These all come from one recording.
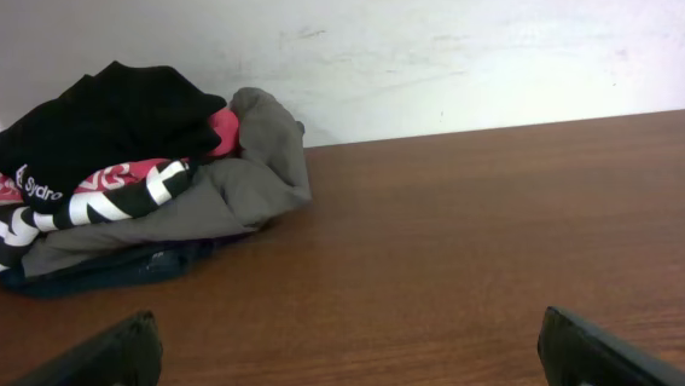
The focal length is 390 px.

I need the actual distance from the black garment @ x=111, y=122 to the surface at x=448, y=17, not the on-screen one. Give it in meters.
approx. 0.438m
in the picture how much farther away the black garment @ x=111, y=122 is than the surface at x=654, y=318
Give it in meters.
approx. 0.114m
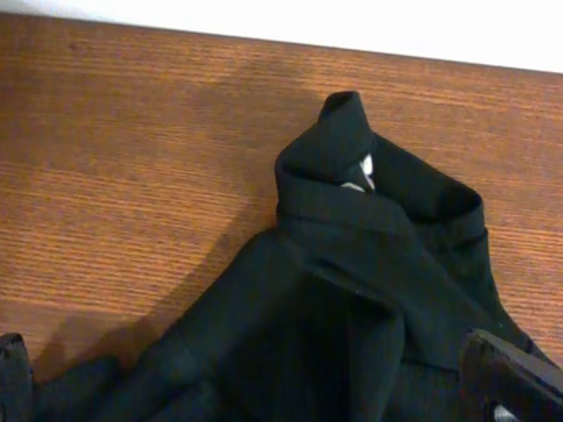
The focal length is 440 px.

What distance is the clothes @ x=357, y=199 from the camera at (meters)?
approx. 0.207m
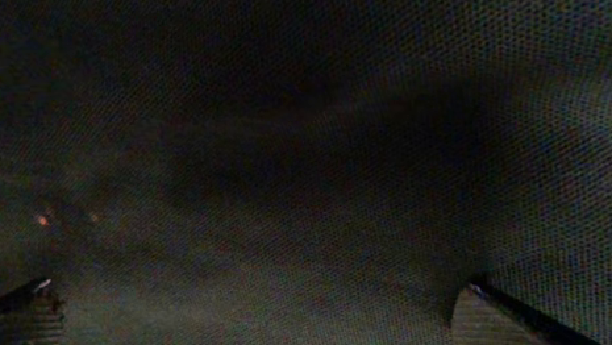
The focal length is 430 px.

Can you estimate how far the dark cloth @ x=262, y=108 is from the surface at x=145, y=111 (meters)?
approx. 0.030m
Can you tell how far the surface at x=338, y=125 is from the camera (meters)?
approx. 0.094m
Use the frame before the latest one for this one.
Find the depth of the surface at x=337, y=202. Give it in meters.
approx. 0.206m
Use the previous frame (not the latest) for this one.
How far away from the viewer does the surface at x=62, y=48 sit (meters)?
approx. 0.225m
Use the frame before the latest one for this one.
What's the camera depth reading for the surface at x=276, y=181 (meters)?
approx. 0.209m
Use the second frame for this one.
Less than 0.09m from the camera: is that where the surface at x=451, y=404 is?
nope
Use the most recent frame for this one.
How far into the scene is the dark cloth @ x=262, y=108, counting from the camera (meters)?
approx. 0.095m
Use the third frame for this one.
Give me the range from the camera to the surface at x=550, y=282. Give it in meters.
approx. 0.098m
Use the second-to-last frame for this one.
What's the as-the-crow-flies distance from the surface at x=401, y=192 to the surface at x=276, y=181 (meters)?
approx. 0.061m
